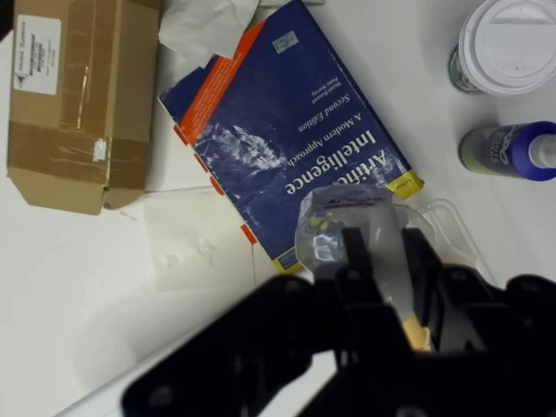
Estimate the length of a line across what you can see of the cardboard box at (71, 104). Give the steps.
Actual span ~ 14.1 cm
Opposite edges: (11, 101), (151, 108)
Apparent span = sqrt((151 - 11)**2 + (108 - 101)**2) = 140 px
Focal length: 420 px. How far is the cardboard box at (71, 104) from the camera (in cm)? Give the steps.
Distance from the camera = focal length * actual span / apparent span = 420 * 14.1 / 140 = 42.3 cm
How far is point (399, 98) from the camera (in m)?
0.490
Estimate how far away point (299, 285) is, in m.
0.120
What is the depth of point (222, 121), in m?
0.453
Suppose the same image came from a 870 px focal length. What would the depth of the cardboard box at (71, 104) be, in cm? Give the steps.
Distance from the camera = focal length * actual span / apparent span = 870 * 14.1 / 140 = 87.6 cm
